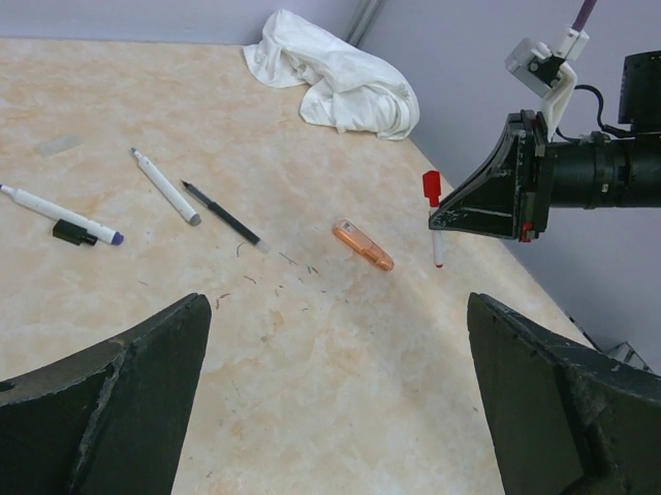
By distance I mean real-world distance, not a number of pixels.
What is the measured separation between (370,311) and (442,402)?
0.399 ft

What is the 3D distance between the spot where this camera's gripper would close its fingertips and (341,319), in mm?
330

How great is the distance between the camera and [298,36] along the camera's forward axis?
707 mm

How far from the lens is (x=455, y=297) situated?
578 millimetres

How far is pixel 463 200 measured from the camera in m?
0.407

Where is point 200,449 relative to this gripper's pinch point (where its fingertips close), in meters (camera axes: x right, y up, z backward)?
(-0.101, -0.134, -0.190)

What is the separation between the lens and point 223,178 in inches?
20.31

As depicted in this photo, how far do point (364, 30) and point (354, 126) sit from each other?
294 millimetres

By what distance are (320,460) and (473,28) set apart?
692 mm

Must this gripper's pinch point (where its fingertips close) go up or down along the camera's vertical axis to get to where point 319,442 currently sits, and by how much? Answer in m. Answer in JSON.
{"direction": "down", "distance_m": 0.149}

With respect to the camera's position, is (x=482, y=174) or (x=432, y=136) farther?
(x=432, y=136)

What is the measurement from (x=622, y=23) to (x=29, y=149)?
0.735 m

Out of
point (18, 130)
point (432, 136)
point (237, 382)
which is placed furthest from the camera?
point (432, 136)

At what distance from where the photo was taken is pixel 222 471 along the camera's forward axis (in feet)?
1.104

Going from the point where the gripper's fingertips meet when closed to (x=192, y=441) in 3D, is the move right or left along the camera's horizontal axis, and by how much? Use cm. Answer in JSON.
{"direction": "left", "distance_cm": 10.8}

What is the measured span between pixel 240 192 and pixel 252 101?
7.22 inches

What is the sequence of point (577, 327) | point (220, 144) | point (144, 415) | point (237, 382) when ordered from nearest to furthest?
point (144, 415) < point (237, 382) < point (220, 144) < point (577, 327)

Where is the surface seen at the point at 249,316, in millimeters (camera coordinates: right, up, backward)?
(-77, -65, -426)

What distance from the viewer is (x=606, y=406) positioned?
6.9 centimetres

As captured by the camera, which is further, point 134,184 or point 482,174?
point 134,184

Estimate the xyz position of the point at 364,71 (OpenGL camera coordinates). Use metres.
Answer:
(0.053, 0.276, -0.696)

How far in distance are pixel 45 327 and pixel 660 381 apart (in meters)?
0.383

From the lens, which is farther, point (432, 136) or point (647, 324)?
point (432, 136)

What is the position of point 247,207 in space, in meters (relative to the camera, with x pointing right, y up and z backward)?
(-0.094, 0.045, -0.506)

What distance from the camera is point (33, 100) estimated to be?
0.461 meters

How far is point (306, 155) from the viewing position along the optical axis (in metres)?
0.614

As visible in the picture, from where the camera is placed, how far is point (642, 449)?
0.200ft
